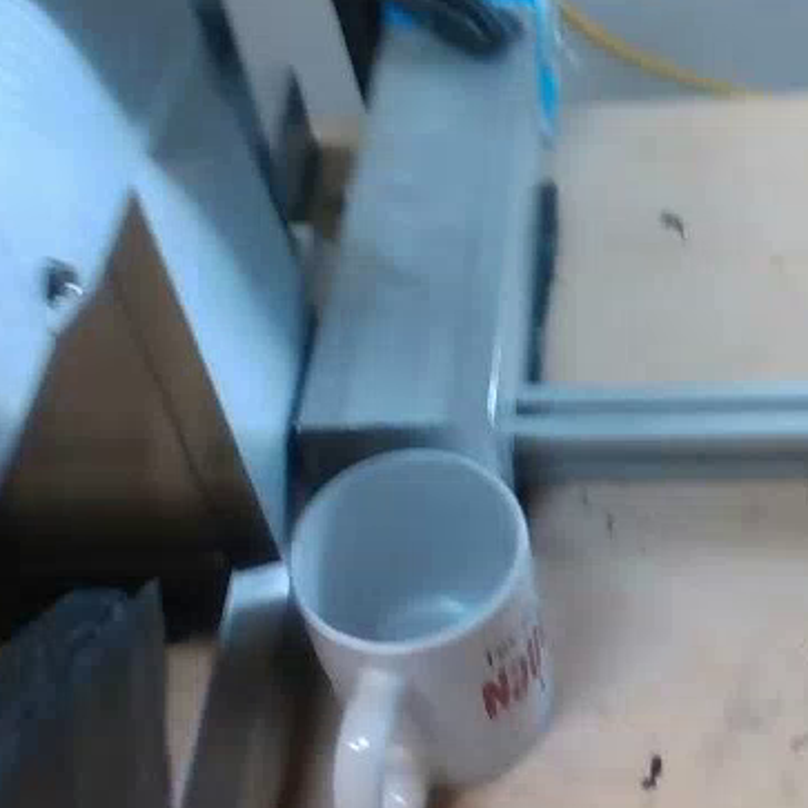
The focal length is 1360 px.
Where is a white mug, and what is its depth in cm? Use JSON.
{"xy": [410, 555], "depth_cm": 49.9}
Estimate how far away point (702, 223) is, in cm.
69.2
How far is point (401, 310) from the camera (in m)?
0.558
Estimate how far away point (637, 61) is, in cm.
130.9
